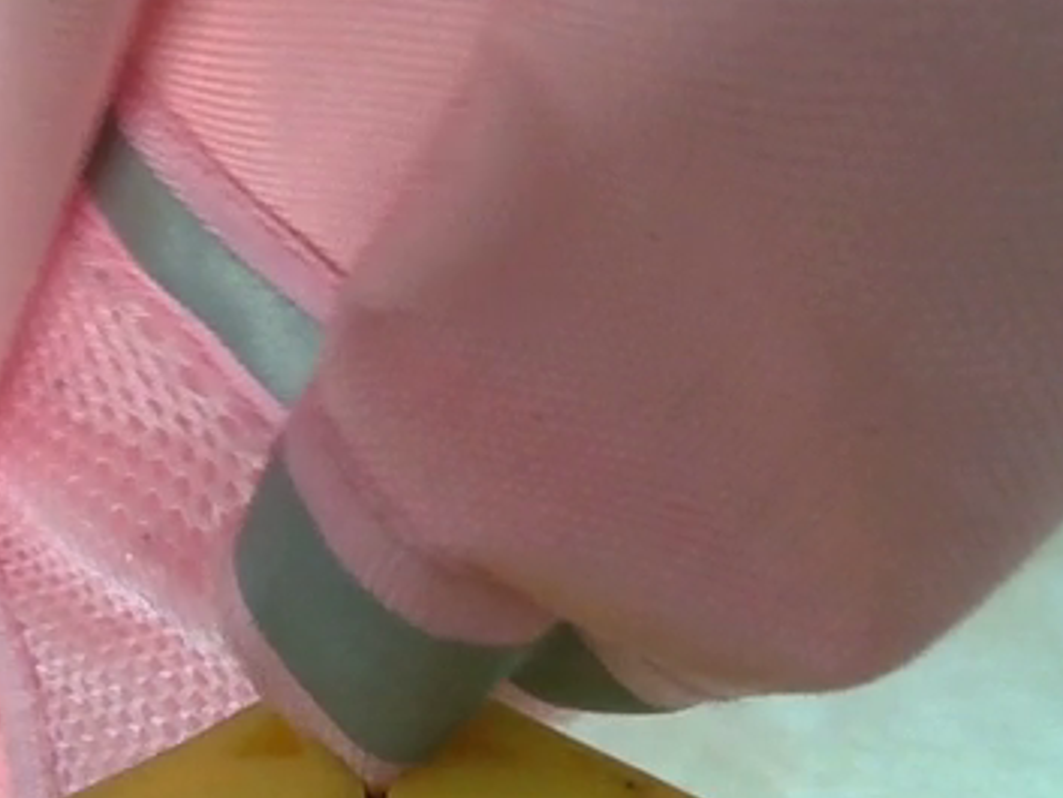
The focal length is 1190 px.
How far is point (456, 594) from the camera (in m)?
0.07
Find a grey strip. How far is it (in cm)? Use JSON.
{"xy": [395, 685], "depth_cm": 7.2}
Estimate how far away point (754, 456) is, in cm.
6.9
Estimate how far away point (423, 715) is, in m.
0.07
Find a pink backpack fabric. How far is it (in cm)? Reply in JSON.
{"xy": [691, 287], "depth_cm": 6.8}
